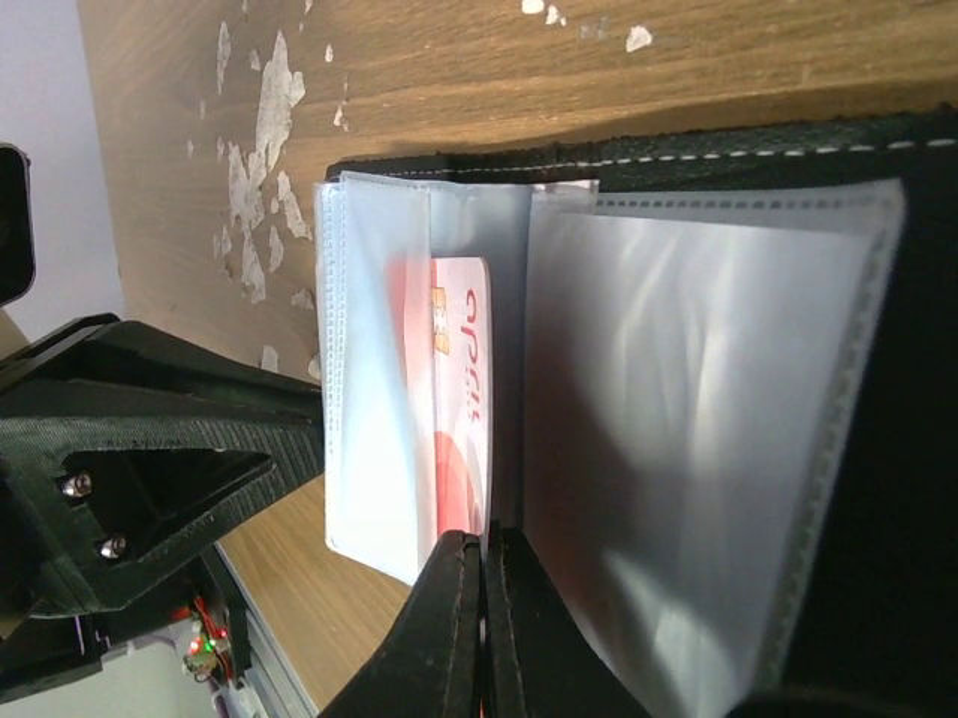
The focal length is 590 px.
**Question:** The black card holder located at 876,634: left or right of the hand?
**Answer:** right

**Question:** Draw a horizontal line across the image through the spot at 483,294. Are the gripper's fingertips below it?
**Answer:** yes

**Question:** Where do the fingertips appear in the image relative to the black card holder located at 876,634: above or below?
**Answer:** above

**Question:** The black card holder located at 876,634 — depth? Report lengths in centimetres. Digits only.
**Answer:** 6.2

